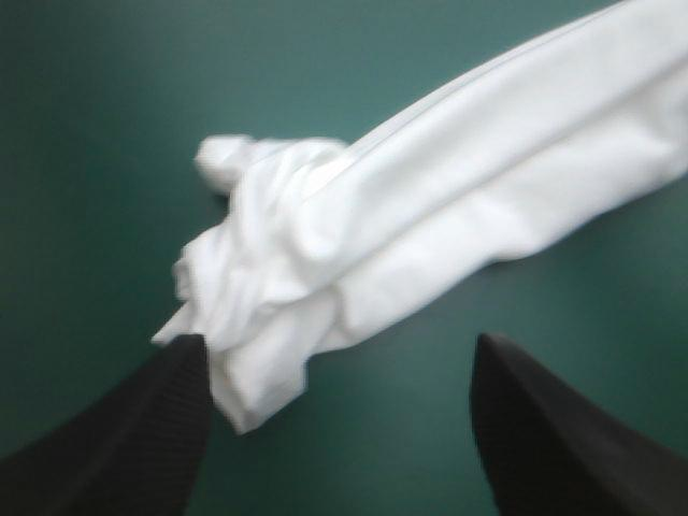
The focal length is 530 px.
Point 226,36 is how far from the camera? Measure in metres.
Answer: roughly 0.337 metres
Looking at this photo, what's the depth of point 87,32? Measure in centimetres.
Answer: roughly 33.5 centimetres
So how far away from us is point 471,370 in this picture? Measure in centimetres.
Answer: roughly 31.1 centimetres
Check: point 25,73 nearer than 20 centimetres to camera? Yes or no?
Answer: no
